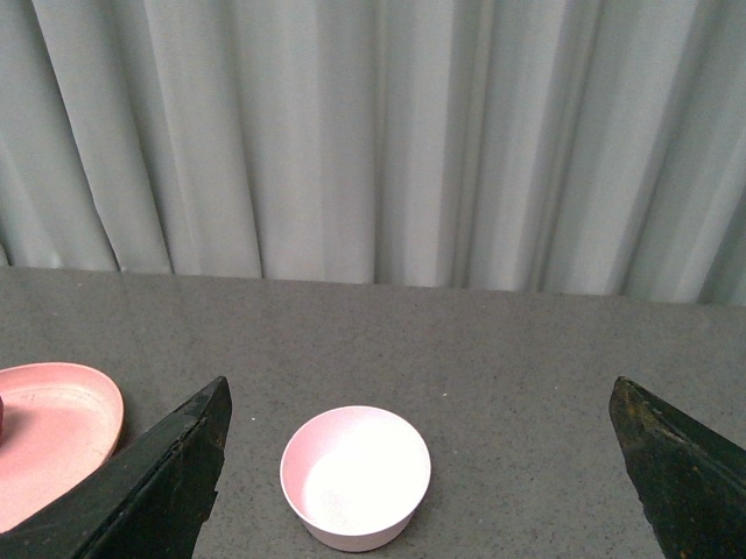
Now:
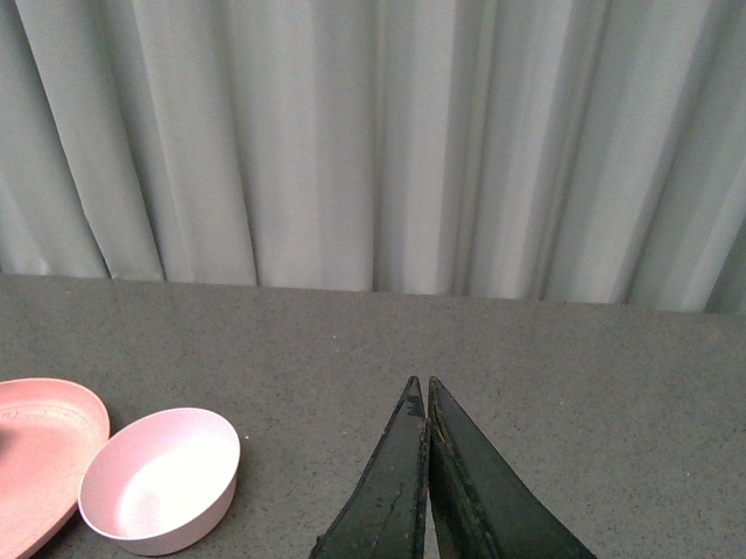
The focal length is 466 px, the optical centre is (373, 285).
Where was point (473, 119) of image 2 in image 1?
[471, 116]
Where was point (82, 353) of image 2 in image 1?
[94, 341]
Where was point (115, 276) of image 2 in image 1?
[125, 269]
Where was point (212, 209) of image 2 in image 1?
[219, 203]
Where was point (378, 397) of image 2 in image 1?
[379, 382]
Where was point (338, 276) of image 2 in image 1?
[341, 269]
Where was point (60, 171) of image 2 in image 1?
[72, 167]
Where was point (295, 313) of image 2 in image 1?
[299, 304]
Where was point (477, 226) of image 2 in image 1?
[475, 220]
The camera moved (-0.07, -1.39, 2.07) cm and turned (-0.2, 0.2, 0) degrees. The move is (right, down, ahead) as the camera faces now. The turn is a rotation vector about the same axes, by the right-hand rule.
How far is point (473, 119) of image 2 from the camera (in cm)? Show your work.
Match in image 1: (471, 116)
Lens distortion: small
With the camera's turn undone = (471, 116) rotated by (0.2, -0.2, 0) degrees = (469, 114)
Shift in y = 114 - 119 = -5 px, too small to triangulate
Estimated depth ≈ 60.1 cm
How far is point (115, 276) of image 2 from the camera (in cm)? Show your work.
Match in image 1: (125, 269)
Lens distortion: small
With the camera's turn undone = (125, 269) rotated by (0.2, -0.2, 0) degrees = (123, 267)
Shift in y = 267 - 276 = -9 px, too small to triangulate
Estimated depth ≈ 70.9 cm
